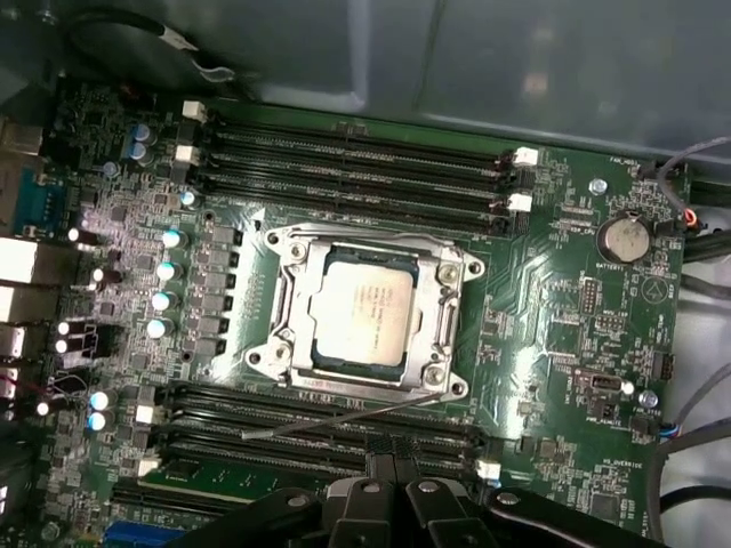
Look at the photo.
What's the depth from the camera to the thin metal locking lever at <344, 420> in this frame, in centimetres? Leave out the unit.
20.5

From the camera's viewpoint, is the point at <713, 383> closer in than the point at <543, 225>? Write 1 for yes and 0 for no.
1

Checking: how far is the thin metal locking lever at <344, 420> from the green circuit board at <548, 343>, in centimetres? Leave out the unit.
10.1

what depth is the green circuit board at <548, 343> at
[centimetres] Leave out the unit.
20.8

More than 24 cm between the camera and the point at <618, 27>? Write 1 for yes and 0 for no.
0

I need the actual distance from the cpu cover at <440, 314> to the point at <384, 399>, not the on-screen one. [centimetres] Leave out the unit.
4.6

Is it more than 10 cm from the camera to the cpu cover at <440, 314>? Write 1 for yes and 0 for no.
1

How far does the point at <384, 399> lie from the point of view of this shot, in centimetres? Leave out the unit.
20.6

